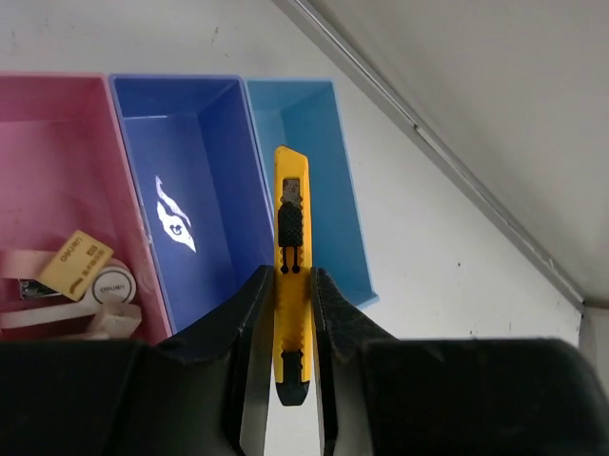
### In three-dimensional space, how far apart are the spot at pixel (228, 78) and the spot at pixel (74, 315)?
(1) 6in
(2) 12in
1

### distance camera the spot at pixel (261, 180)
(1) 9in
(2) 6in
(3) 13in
1

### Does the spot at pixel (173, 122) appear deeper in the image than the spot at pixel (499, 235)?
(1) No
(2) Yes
1

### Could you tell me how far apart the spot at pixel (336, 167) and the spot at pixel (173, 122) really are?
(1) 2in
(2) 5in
2

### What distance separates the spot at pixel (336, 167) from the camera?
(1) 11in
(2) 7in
1

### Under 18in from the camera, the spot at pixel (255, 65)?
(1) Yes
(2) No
1

